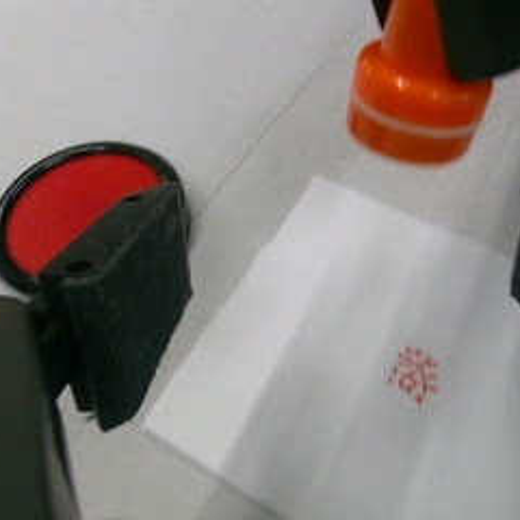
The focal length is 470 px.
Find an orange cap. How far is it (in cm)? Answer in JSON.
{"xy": [414, 115], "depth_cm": 8.4}
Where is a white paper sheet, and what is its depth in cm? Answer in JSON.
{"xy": [369, 397], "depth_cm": 14.2}
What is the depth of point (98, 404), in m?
0.08
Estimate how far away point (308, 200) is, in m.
0.18
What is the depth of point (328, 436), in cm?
13.6
